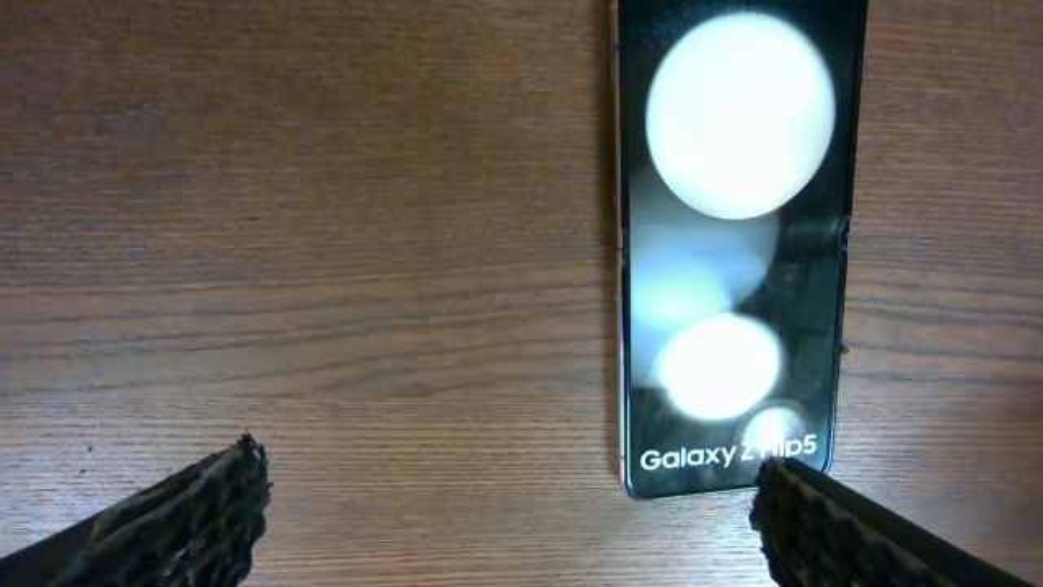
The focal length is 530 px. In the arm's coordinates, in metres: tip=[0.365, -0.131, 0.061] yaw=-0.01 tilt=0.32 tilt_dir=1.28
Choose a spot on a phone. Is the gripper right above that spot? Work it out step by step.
Phone: at (737, 70)
Going straight down, the gripper lands at: (499, 370)
Error right in the image ≈ 0.066 m
Error up in the image ≈ 0.088 m
Image right, in the arm's axes = (cos(yaw), sin(yaw)) = (cos(-0.01), sin(-0.01)) = (1.000, -0.010)
Image up, in the arm's axes = (-sin(yaw), cos(yaw)) = (0.010, 1.000)
Move = error right × image right + error up × image up = 0.066 × (1.000, -0.010) + 0.088 × (0.010, 1.000) = (0.067, 0.087) m
Target = tip + move = (0.365, -0.131) + (0.067, 0.087) = (0.432, -0.044) m
Length of the move = √(0.067² + 0.087²) = 0.110 m
Lined up (within 0.02 m)? 0.110 ≥ 0.02, so no
